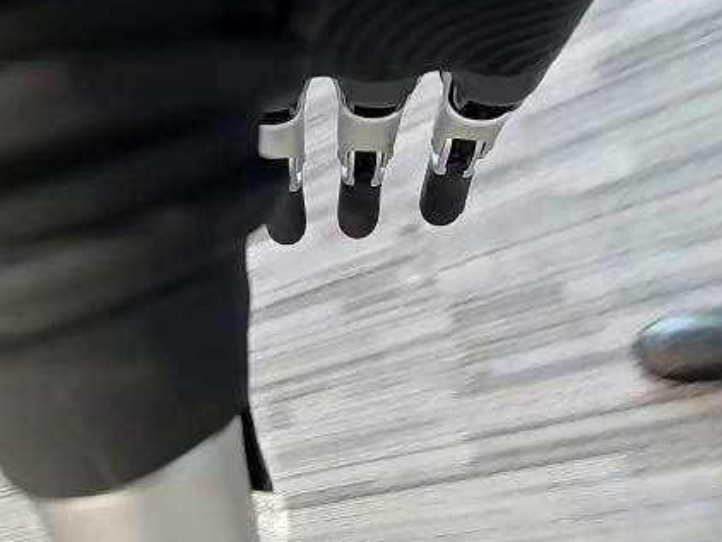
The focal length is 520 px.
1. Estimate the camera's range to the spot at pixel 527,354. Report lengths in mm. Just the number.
576
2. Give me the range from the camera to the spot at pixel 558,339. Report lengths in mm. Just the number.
567
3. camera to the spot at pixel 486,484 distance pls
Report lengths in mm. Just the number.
576
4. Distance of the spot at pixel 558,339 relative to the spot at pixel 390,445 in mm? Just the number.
224
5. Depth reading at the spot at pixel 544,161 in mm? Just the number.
596
